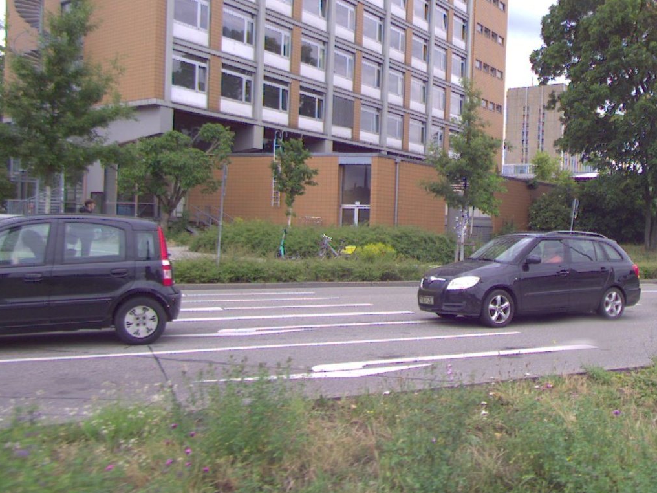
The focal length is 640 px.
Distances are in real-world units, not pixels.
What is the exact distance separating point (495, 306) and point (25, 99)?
38.7 feet

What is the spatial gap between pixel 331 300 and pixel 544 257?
4.36 m

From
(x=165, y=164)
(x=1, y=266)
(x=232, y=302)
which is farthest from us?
(x=165, y=164)

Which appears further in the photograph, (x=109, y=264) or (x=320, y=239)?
(x=320, y=239)

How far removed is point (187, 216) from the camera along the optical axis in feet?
124

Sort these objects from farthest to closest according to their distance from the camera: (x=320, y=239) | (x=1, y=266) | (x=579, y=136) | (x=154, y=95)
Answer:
(x=579, y=136)
(x=154, y=95)
(x=320, y=239)
(x=1, y=266)

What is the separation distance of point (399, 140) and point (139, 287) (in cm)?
4886

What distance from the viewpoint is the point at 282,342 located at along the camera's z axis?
25.1 feet

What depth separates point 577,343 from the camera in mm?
7420

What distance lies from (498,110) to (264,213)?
45.7m

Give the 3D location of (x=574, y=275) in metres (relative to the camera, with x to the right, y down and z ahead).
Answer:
(4.08, 0.47, 10.11)

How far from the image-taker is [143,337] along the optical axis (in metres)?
8.04

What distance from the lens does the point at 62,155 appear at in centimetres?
1582

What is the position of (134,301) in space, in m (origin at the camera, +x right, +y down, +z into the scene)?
(-2.25, 0.62, 7.98)

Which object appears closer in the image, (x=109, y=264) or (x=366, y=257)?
(x=109, y=264)

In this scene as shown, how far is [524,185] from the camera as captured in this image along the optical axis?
4520 centimetres

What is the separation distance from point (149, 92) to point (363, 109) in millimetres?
21193

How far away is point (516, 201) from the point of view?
44.4 m

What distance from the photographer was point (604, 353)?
6795 mm

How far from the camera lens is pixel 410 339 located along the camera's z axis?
788 cm

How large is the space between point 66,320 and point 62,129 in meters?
9.50

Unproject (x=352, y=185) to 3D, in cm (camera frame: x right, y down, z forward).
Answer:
(144, -333, 3613)

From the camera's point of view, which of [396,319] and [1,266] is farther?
[396,319]
